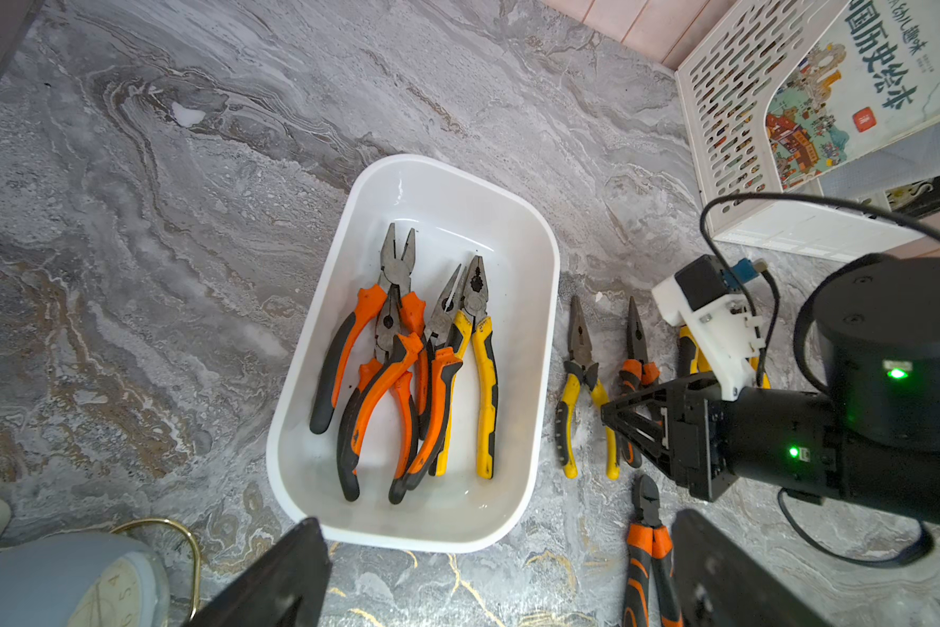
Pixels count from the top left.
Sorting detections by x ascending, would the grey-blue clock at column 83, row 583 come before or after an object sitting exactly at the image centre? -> before
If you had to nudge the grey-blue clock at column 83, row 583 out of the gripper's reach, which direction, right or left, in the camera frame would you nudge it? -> left
